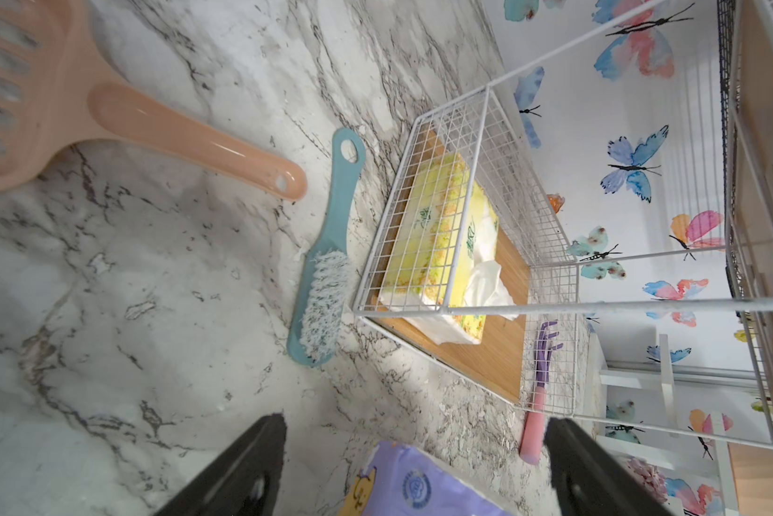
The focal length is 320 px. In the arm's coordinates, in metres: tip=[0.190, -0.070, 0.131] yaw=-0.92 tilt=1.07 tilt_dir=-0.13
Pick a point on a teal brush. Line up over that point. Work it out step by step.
Teal brush: at (312, 340)
Where the gripper would land: (234, 384)
Offset right in the image ~ 0.037 m
Offset up in the image ~ 0.020 m
Image right, in the arm's axes = (cos(yaw), sin(yaw)) = (cos(-0.92), sin(-0.92)) = (0.606, -0.796)
Image up, in the arm's axes = (-sin(yaw), cos(yaw)) = (0.796, 0.606)
Move = offset right * image right + offset up * image up = 0.037 * (0.606, -0.796) + 0.020 * (0.796, 0.606) = (0.038, -0.017) m
Goal = tip + move = (0.190, -0.070) + (0.038, -0.017) = (0.228, -0.087) m
Distance to move = sqrt(0.038**2 + (-0.017)**2) = 0.042 m
Lined up before moving (within 0.02 m)? 0.042 >= 0.02, so no
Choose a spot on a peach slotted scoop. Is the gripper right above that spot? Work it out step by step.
Peach slotted scoop: at (71, 101)
Where the gripper would land: (234, 384)
Offset right in the image ~ -0.077 m
Offset up in the image ~ 0.107 m
Image right, in the arm's axes = (cos(yaw), sin(yaw)) = (cos(-0.92), sin(-0.92)) = (0.606, -0.796)
Image up, in the arm's axes = (-sin(yaw), cos(yaw)) = (0.796, 0.606)
Move = offset right * image right + offset up * image up = -0.077 * (0.606, -0.796) + 0.107 * (0.796, 0.606) = (0.039, 0.126) m
Goal = tip + move = (0.190, -0.070) + (0.039, 0.126) = (0.229, 0.056) m
Distance to move = sqrt(0.039**2 + 0.126**2) = 0.132 m
Lined up (within 0.02 m)? 0.132 >= 0.02, so no
